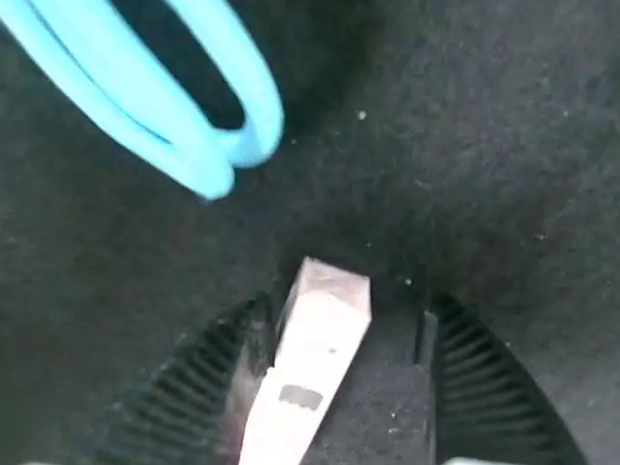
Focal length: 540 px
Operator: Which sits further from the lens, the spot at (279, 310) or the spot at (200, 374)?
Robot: The spot at (279, 310).
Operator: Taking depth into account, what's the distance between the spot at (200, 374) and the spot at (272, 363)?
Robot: 2.7 cm.
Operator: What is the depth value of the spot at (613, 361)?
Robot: 13.3 cm.
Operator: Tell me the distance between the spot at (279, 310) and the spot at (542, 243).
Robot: 6.2 cm.
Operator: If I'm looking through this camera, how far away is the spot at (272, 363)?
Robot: 12.7 cm.
